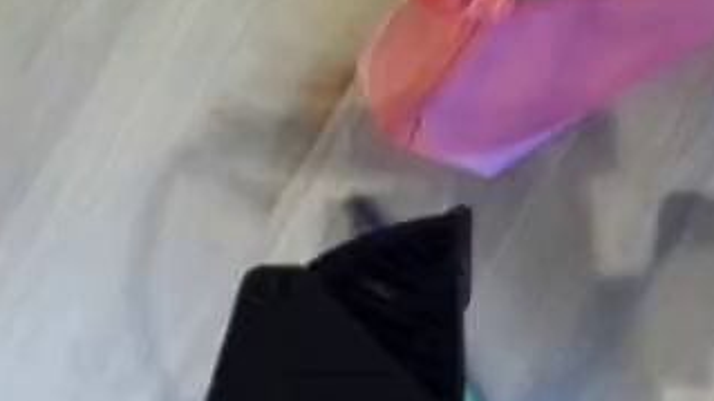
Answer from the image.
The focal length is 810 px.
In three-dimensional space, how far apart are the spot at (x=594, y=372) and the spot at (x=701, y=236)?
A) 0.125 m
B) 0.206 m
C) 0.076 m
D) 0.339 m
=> C) 0.076 m
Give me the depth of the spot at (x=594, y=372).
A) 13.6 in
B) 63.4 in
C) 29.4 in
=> A) 13.6 in
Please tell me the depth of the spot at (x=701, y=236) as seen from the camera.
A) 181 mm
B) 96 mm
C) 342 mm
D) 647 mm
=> C) 342 mm
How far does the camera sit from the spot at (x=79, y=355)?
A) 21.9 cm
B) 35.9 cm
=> B) 35.9 cm
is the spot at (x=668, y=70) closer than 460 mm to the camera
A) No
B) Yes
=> B) Yes
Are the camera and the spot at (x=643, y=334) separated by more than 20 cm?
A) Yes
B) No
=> A) Yes
